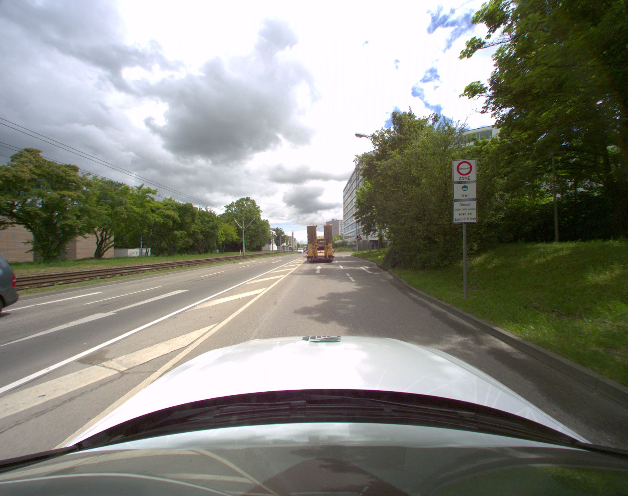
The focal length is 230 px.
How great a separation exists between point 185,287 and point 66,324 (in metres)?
4.68

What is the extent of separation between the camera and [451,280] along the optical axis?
8515 millimetres

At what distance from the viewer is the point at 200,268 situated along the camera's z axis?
1745 cm

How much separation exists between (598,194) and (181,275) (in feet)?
86.0

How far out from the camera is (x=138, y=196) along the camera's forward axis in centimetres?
2548

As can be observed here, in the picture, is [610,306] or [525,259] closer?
[610,306]

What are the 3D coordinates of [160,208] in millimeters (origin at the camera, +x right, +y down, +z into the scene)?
(-19958, -4759, 29744)

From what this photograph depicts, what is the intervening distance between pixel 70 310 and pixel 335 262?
54.3ft

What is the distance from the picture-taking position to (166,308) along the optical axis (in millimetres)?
5936

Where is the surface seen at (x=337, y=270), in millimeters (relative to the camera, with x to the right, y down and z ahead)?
(1166, 1442, 14131)

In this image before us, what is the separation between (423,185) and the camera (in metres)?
10.1

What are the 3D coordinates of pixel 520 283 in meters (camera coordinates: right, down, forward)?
(5.47, 0.98, 6.37)

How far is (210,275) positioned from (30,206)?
14.3m

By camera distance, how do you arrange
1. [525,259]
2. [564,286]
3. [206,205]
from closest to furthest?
[564,286] → [525,259] → [206,205]

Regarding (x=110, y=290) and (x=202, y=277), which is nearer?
(x=110, y=290)

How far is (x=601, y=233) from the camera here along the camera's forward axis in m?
12.8

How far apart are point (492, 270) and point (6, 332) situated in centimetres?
1265

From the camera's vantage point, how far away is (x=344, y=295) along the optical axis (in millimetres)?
7401

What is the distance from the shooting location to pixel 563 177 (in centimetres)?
1743

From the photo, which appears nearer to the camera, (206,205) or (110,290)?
(110,290)

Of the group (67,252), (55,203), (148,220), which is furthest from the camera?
(148,220)

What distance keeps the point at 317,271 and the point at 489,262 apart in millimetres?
8186

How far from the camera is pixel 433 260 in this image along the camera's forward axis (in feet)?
34.6
